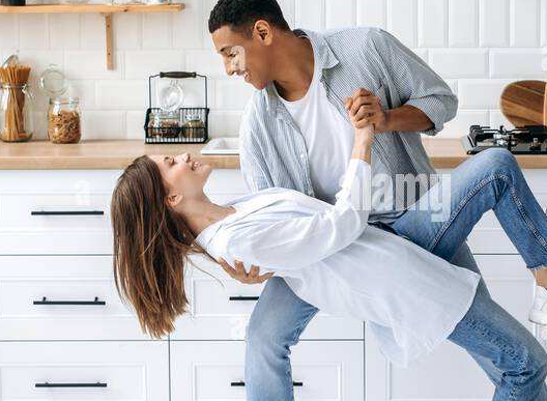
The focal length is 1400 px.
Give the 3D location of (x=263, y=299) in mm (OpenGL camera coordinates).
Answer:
(-23, -242, -3425)

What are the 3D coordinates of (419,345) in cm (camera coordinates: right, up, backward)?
(33, -33, -320)

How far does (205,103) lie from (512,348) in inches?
67.2

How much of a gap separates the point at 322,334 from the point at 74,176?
0.83 metres

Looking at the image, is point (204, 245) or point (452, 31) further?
point (452, 31)

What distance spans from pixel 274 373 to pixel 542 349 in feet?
2.13

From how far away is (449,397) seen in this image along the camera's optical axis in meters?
4.00

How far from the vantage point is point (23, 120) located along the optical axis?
4.59 metres

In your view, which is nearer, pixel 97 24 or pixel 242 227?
pixel 242 227

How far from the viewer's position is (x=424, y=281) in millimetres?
3166

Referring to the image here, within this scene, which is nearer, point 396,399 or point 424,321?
point 424,321

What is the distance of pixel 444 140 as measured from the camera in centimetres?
434

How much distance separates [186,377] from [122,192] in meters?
1.06

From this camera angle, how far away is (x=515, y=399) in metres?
3.27

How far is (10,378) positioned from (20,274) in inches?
12.1

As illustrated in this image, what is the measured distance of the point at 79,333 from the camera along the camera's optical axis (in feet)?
13.3

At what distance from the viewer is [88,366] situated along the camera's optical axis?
408 cm

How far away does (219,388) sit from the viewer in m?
4.06

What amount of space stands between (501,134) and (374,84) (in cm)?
92

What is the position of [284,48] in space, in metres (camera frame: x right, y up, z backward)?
(0.03, 0.36, -3.30)

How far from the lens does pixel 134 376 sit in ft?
13.3
